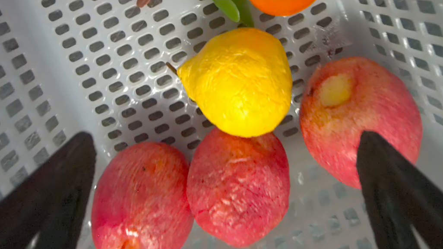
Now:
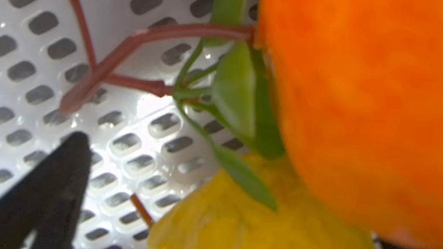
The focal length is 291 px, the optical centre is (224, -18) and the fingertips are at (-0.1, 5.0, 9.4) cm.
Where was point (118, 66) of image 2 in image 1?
out of view
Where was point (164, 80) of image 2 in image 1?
out of view
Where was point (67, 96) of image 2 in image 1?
out of view
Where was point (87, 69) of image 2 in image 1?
out of view
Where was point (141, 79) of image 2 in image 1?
out of view
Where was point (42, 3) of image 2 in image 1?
out of view
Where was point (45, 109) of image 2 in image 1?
[127, 6]
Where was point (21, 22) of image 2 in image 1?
out of view
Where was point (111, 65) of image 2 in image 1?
out of view
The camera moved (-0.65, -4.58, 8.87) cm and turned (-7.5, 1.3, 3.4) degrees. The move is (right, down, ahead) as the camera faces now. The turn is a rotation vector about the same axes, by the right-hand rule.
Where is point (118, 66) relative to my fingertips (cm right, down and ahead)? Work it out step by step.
In image 1: out of view, so can't triangulate
Estimated depth ~ 8.4 cm
Right of the camera = (x - centre x) * depth / focal length = (118 - 224) * 8.4 / 291 = -3.1 cm
Down from the camera = (y - centre y) * depth / focal length = (66 - (-18)) * 8.4 / 291 = 2.4 cm
From the fingertips = (right, down, depth) - fingertips = (-3.1, 2.4, 8.4) - (-0.1, 5.0, 9.4) = (-3.0, -2.6, -1.0) cm
Would closing now pinch that exact spot? no
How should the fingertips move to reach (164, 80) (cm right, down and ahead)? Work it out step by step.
In image 1: out of view, so can't triangulate
Estimated depth ~ 9.3 cm
Right of the camera ~ -1.9 cm
Down from the camera ~ 2.9 cm
From the fingertips = (right, down, depth) - fingertips = (-1.9, 2.9, 9.3) - (-0.1, 5.0, 9.4) = (-1.8, -2.1, -0.1) cm
Would closing now pinch that exact spot? no
